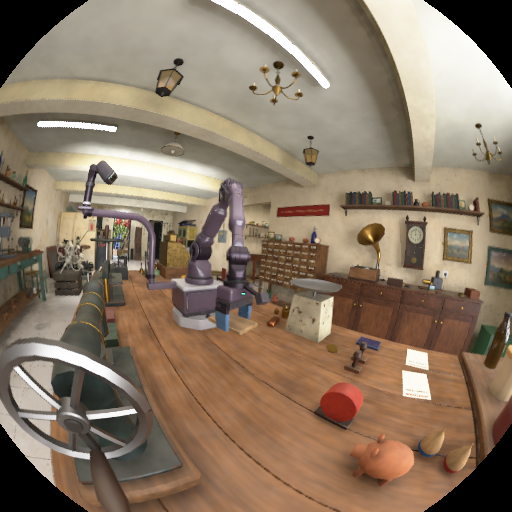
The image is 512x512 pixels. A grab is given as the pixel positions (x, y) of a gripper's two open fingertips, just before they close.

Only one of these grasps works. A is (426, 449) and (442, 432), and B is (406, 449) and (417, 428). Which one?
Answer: A

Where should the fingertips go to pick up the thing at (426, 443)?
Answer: [[428, 432], [442, 446]]

